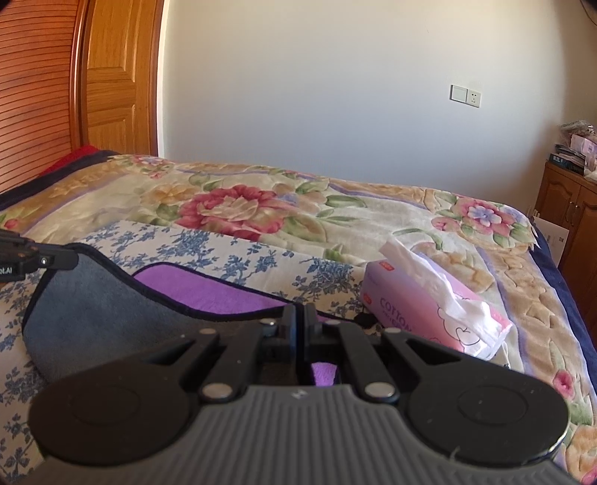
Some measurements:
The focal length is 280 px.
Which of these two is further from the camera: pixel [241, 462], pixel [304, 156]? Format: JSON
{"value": "pixel [304, 156]"}

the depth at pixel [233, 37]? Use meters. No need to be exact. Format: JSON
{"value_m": 1.3}

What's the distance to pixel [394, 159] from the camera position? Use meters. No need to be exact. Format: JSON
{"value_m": 1.4}

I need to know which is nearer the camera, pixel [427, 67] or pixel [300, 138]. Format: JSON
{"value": "pixel [427, 67]"}

